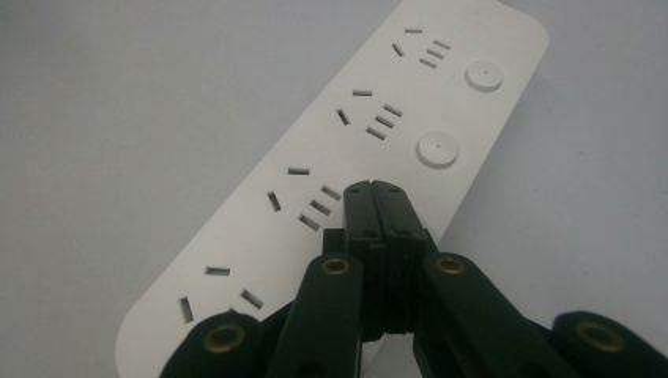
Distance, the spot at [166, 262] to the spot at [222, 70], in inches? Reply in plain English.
They're about 4.1 inches apart.
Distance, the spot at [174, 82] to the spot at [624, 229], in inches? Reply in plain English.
They're about 8.7 inches apart.
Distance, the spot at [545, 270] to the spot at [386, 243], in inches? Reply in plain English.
They're about 3.9 inches apart.
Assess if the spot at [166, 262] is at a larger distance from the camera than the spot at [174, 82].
Nope.
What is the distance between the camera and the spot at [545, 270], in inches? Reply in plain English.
5.4 inches from the camera.
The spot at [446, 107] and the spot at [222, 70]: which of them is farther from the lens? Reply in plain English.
The spot at [222, 70] is more distant.
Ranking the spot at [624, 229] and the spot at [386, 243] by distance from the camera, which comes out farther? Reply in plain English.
I'd go with the spot at [624, 229].
